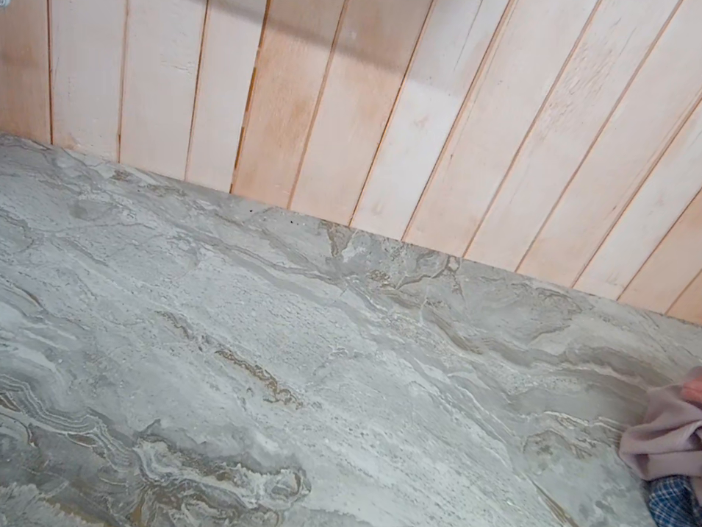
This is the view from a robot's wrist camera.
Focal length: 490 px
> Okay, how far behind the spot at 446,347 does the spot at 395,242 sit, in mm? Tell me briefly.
I'd say 99 mm.
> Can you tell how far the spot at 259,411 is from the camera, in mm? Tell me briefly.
315 mm or so.
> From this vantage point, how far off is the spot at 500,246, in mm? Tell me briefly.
Maybe 589 mm.
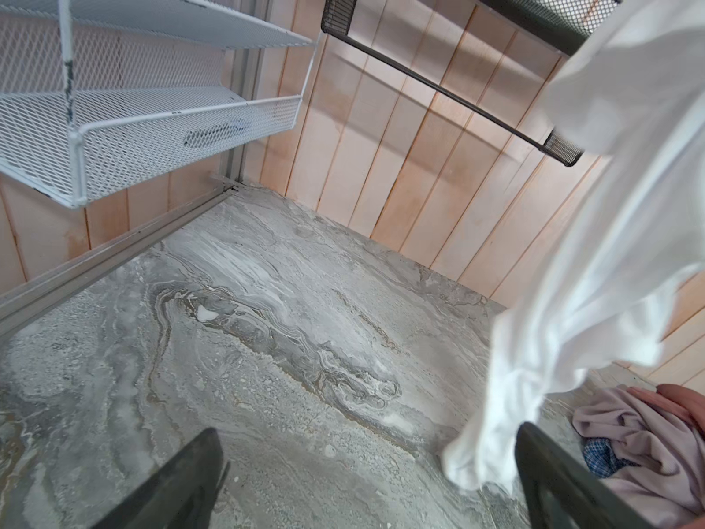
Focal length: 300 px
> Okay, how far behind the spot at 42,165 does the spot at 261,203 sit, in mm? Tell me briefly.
I'd say 317 mm.
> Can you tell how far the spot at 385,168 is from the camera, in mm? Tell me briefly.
530 mm or so.
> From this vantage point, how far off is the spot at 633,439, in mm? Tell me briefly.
Maybe 322 mm.
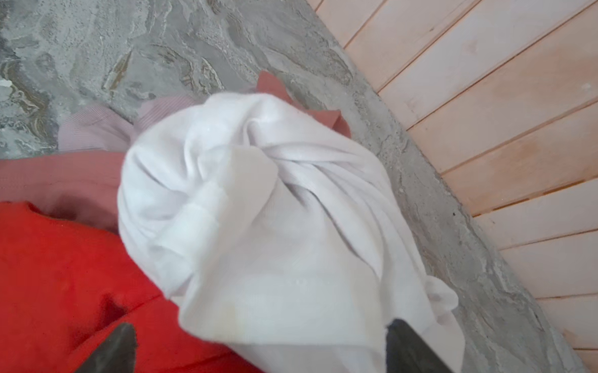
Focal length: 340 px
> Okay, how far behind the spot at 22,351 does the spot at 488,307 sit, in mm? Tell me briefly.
I'd say 260 mm.
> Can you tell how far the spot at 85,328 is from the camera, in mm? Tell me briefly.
161 mm or so.
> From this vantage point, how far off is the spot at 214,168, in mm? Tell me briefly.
Maybe 122 mm.
